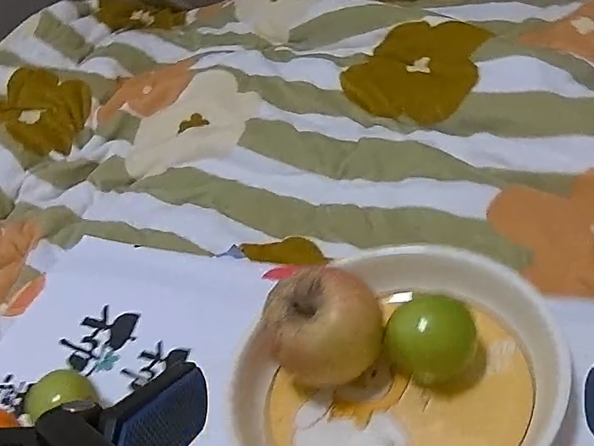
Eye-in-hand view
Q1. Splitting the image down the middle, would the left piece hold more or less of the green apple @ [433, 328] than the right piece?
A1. less

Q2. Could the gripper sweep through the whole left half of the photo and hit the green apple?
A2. no

